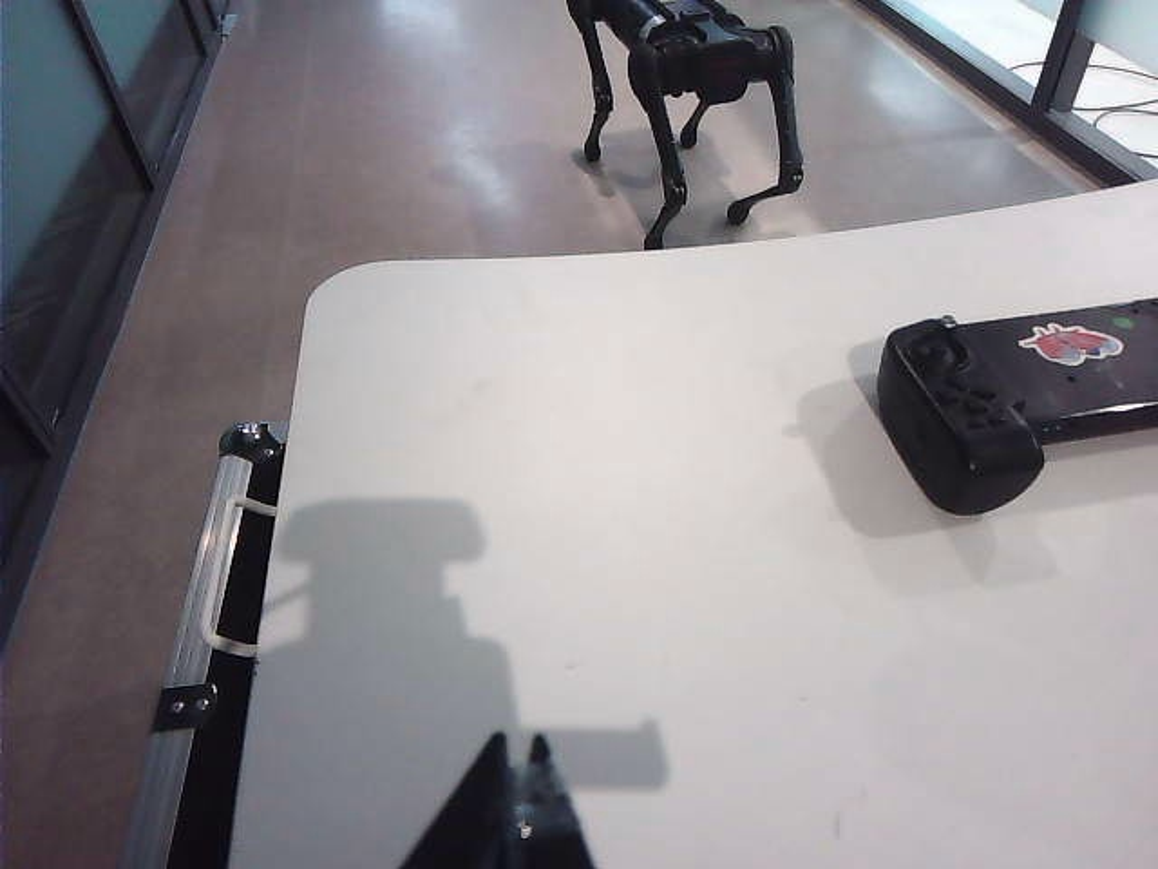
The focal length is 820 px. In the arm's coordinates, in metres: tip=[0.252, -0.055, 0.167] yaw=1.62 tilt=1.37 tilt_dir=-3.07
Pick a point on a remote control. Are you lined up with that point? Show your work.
Remote control: pixel (968, 426)
Where the gripper would land if it went straight down: below the picture
Gap right in the picture ≈ 0.161 m
Gap up in the picture ≈ 0.236 m
Picture right, in the arm's axes = (cos(yaw), sin(yaw)) = (cos(1.62), sin(1.62)) = (-0.049, 0.999)
Picture up, in the arm's axes = (-sin(yaw), cos(yaw)) = (-0.999, -0.049)
Move = gap right × picture right + gap up × picture up = 0.161 × (-0.049, 0.999) + 0.236 × (-0.999, -0.049) = (-0.244, 0.149) m
Goal = tip + move = (0.252, -0.055) + (-0.244, 0.149) = (0.008, 0.094) m
Length of the move = √((-0.244)² + 0.149²) = 0.286 m
Lined up (within 0.02 m)? 0.286 ≥ 0.02, so no
